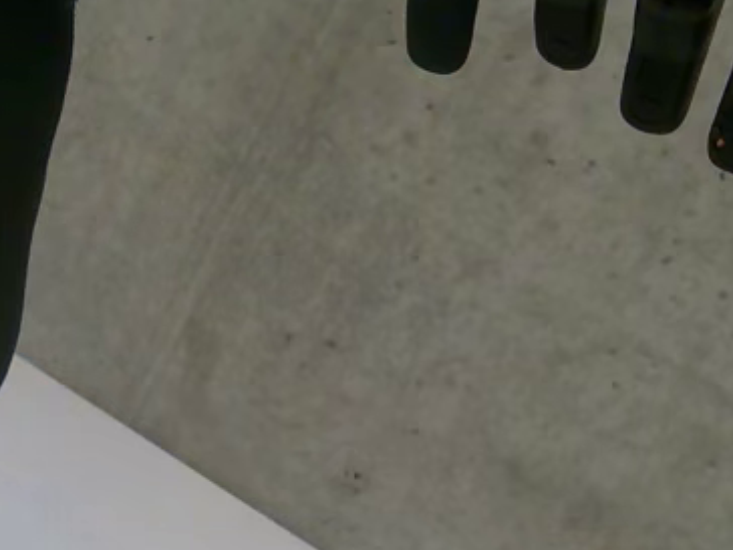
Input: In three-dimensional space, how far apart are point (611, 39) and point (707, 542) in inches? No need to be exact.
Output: Around 16 inches, point to point.
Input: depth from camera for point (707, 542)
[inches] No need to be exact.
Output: Its depth is about 24 inches.
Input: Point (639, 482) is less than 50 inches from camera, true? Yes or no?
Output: yes
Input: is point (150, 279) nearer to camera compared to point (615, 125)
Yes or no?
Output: no
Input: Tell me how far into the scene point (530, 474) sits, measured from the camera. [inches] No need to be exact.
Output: Its depth is about 26 inches.
